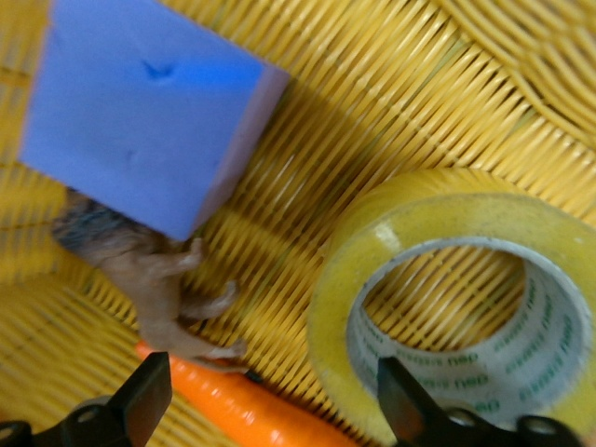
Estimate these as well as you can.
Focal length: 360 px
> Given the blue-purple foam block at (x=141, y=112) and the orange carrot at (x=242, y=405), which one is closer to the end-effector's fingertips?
the orange carrot
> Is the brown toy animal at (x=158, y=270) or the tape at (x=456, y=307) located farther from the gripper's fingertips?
the tape
